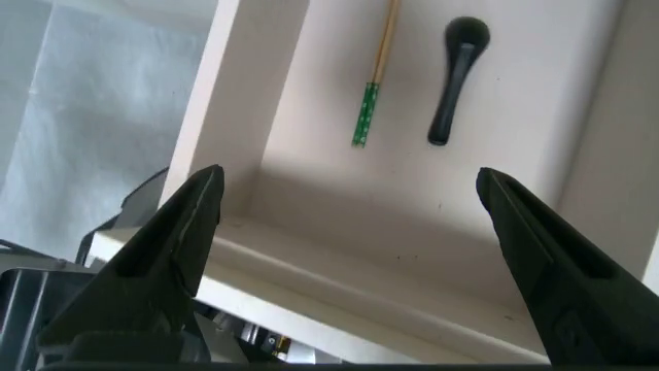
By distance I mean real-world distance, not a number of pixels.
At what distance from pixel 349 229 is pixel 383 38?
0.731 feet

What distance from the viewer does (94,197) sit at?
93.0 cm

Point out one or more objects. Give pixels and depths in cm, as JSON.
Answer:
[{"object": "chopsticks", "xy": [375, 76], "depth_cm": 38.4}, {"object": "spoon", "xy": [456, 76], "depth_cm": 36.1}]

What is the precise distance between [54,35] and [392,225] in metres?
1.127

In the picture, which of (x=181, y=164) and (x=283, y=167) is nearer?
(x=181, y=164)

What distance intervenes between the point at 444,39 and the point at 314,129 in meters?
0.177

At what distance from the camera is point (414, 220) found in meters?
0.378

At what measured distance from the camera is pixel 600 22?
339mm

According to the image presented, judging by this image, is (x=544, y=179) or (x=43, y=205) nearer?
(x=544, y=179)

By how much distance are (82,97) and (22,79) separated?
0.158 metres

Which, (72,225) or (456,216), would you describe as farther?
(72,225)

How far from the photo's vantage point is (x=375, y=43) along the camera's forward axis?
0.386 meters

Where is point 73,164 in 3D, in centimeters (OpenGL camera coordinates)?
(-70.9, 6.2, -93.6)

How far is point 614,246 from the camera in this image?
9.15 inches

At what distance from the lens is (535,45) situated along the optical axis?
1.153 ft

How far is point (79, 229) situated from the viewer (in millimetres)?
939

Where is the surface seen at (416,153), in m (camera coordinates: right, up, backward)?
(0.102, 0.038, -0.380)

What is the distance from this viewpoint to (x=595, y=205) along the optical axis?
0.267 meters
